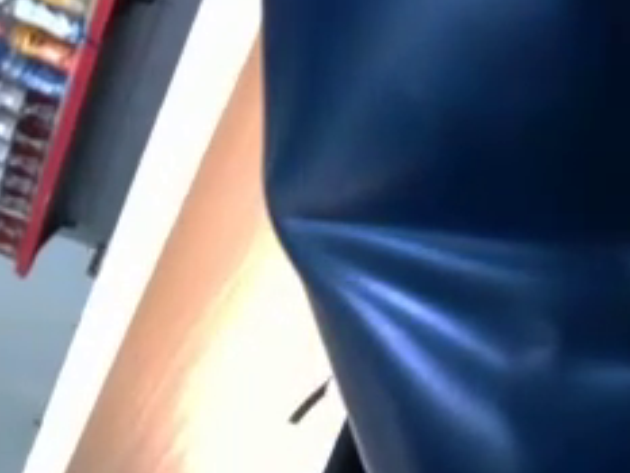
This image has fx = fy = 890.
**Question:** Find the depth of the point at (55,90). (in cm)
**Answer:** Looks like 208 centimeters.

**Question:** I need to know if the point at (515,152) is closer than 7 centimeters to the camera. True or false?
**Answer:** true

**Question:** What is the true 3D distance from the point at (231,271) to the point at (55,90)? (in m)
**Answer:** I get 1.69 meters.

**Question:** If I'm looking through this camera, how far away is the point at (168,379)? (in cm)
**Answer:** Maybe 56 centimeters.

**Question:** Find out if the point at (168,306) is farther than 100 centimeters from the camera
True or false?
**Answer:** false

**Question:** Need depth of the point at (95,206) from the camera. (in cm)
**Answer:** The camera is 235 centimeters from the point at (95,206).

